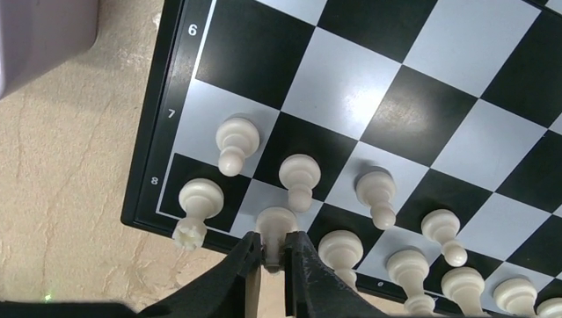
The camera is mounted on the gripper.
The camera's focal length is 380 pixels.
Range to the surface at column 268, row 134? No need to be exact. Say it as you would aloud. Answer: fourteen centimetres
What's the depth of the surface at column 17, row 94 in this frame? No need to be exact. Say it as you would aloud. Answer: fifteen centimetres
Camera-to-surface at column 412, row 247 range? No need to be exact. Say it as you would aloud. Answer: seventeen centimetres
Camera distance of the surface at column 313, row 69? No need to be exact. Say it as you would aloud. Answer: thirteen centimetres
What's the length of the vector from the surface at column 412, row 247 to the surface at column 546, row 91? No need to be exact. Say it as you would aloud. Answer: eight centimetres
Find the distance between the surface at column 246, row 64 and the camera. No need to be exact. Say it as you would aloud. Answer: thirteen centimetres
Q: distance between the surface at column 538, row 131 and the surface at column 246, row 64? No need to be exact. Say it as you would aloud. Answer: eleven centimetres
The surface at column 546, row 91 — depth? No need to be exact. Say it as you would aloud. Answer: thirteen centimetres
